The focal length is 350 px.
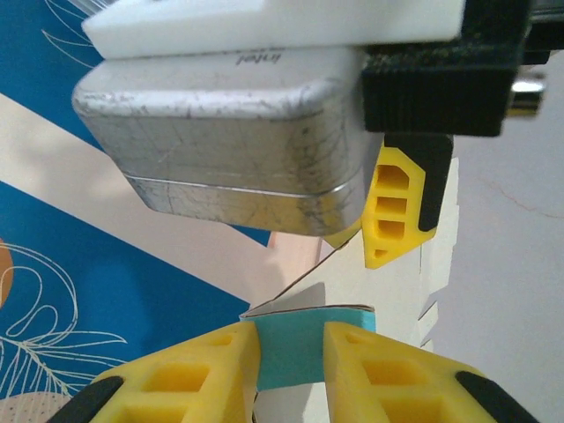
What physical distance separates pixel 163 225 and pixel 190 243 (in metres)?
0.057

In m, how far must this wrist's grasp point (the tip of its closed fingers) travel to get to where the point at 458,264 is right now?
0.464

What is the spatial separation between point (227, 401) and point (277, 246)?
2.215 feet

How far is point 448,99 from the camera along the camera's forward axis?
0.037 metres

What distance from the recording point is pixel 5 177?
48.1 centimetres

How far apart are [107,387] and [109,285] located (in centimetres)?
51.0

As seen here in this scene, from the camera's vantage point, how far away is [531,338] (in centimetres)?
36.8

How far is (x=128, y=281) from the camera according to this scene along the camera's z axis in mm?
530

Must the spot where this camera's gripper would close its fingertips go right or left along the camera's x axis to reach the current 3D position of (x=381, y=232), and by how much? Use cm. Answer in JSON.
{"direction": "right", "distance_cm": 3.5}

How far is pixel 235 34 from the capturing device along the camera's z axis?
0.128ft

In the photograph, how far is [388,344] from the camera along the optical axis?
0.248ft

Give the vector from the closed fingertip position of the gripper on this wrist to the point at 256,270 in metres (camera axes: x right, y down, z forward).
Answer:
(-0.052, 0.083, 0.587)

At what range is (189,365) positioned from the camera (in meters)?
0.071

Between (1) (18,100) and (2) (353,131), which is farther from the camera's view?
(1) (18,100)

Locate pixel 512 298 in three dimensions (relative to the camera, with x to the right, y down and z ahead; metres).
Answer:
(0.271, 0.103, 0.404)

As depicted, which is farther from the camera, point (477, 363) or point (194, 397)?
point (477, 363)

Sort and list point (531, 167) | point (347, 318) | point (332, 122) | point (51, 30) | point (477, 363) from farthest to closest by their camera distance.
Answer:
point (51, 30) > point (531, 167) > point (477, 363) > point (347, 318) > point (332, 122)

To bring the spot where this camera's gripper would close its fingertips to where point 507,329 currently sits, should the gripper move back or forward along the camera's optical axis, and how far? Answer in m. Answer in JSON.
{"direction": "forward", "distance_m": 0.298}

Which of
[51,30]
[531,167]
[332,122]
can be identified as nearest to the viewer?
[332,122]

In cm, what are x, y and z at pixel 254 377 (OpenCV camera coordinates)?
(-0.7, 4.2, 8.8)

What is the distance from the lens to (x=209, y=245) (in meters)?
0.639

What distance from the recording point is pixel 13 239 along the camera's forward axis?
46.1 centimetres

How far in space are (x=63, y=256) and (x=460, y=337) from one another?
0.546 metres

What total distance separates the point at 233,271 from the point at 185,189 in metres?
0.611

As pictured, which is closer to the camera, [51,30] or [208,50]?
[208,50]

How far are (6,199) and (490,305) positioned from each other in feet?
2.134

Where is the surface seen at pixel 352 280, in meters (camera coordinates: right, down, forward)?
(0.027, 0.027, 0.136)
